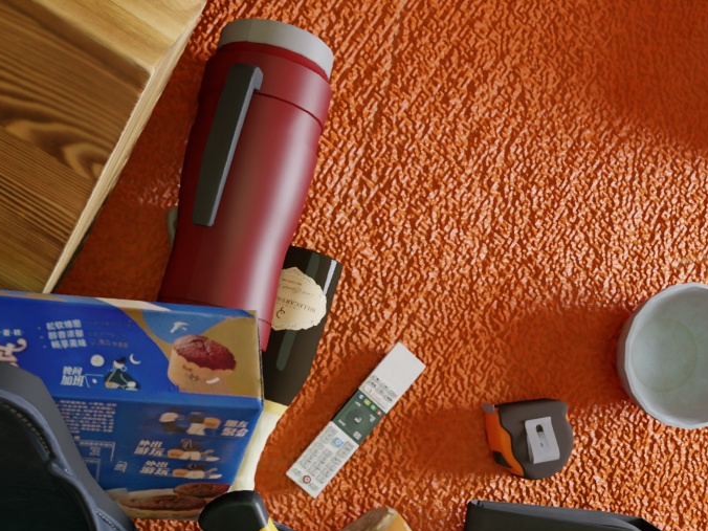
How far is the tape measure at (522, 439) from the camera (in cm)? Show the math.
Edge pixels: (487, 439), (573, 439)
Real size parallel to the image plane ~ 6.2 cm
Apparent size = 573 - 487 = 86 px
Focal length ~ 960 px
Distance = focal length * real size / apparent size = 960 * 6.2 / 86 = 69.2 cm
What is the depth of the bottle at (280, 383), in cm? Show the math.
Edge pixels: (317, 252), (249, 489)
Real size parallel to the image plane ~ 16.8 cm
Apparent size = sqrt((317 - 249)**2 + (489 - 252)**2) = 247 px
Distance = focal length * real size / apparent size = 960 * 16.8 / 247 = 65.3 cm
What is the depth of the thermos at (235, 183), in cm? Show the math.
Edge pixels: (279, 20), (214, 305)
Real size parallel to the image plane ~ 18.6 cm
Apparent size = sqrt((279 - 214)**2 + (305 - 20)**2) = 292 px
Distance = focal length * real size / apparent size = 960 * 18.6 / 292 = 61.2 cm
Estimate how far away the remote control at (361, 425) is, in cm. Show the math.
Edge pixels: (412, 354), (299, 487)
Real size parallel to the image plane ~ 12.5 cm
Apparent size = sqrt((412 - 299)**2 + (487 - 354)**2) = 175 px
Distance = focal length * real size / apparent size = 960 * 12.5 / 175 = 68.6 cm
